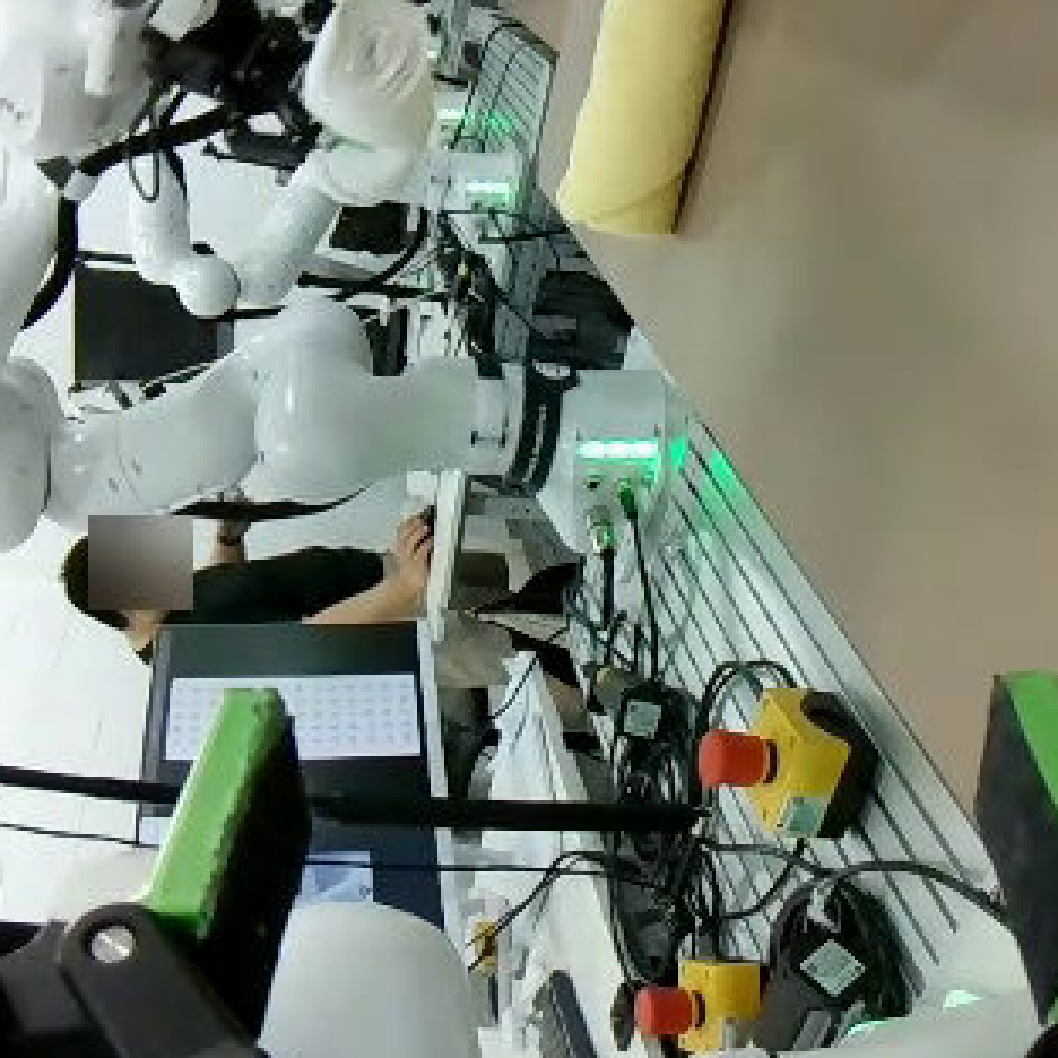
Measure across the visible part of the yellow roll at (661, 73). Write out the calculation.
Physical size ≈ 7.7 cm
Opposite edges: (594, 57), (709, 85)
Apparent size = √((709 − 594)² + (85 − 57)²) = 118 px
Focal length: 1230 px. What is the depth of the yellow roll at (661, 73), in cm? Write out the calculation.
Depth = focal length × physical size / apparent size = 1230 × 7.7 / 118 = 80.3 cm
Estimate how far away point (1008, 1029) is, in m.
0.522
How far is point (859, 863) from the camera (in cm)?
74.9
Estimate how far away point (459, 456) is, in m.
1.170
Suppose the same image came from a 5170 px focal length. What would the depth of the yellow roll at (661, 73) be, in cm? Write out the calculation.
Depth = focal length × physical size / apparent size = 5170 × 7.7 / 118 = 337.4 cm
